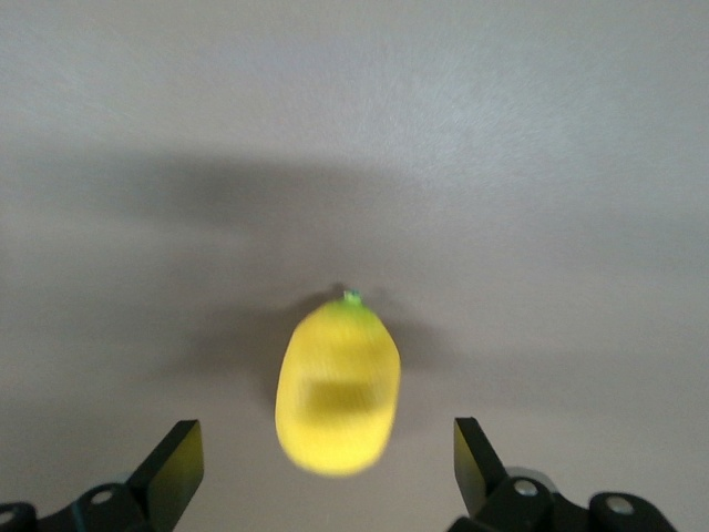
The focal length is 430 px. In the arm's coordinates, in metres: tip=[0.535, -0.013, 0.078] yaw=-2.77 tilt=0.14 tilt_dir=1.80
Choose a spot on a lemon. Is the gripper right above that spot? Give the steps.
Lemon: at (338, 388)
Where the gripper would land: (332, 394)
Offset right in the picture ≈ 0.002 m
Offset up in the picture ≈ 0.002 m
Picture right, in the arm's axes = (cos(yaw), sin(yaw)) = (cos(-2.77), sin(-2.77)) = (-0.932, -0.363)
Picture up, in the arm's axes = (-sin(yaw), cos(yaw)) = (0.363, -0.932)
Move = offset right × picture right + offset up × picture up = 0.002 × (-0.932, -0.363) + 0.002 × (0.363, -0.932) = (-0.001, -0.003) m
New position = tip + move = (0.535, -0.013) + (-0.001, -0.003) = (0.534, -0.016) m
Length of the move = √((-0.001)² + (-0.003)²) = 0.003 m
Lined up (within 0.02 m)? 0.003 < 0.02, so yes
